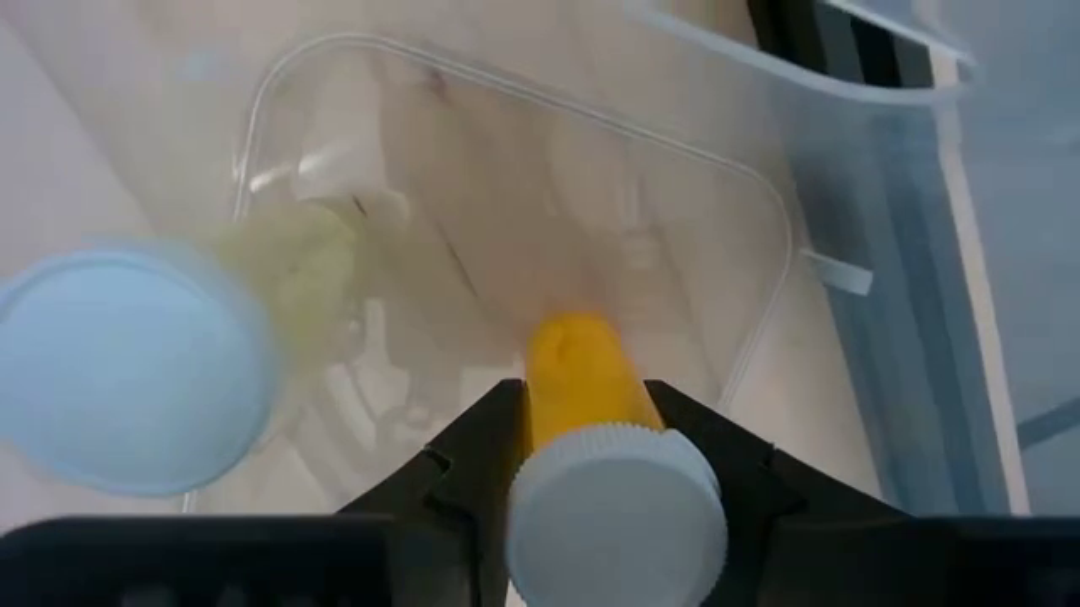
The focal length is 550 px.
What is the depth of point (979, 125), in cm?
13.0
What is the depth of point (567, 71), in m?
0.116
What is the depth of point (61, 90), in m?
0.106
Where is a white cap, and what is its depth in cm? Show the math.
Pixel: (616, 528)
Opposite edges: (510, 515), (723, 515)
Apparent span = 723 − 510 = 213 px
Actual span ≈ 2.5 cm
Depth = focal length × actual span ÷ apparent span = 550 × 2.5 ÷ 213 = 6.5 cm
